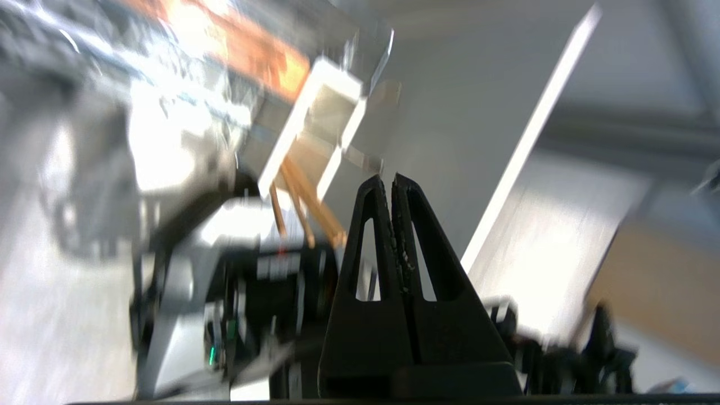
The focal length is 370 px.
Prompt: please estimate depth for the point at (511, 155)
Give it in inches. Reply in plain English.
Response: The distance from the camera to the point at (511, 155) is 10.9 inches.

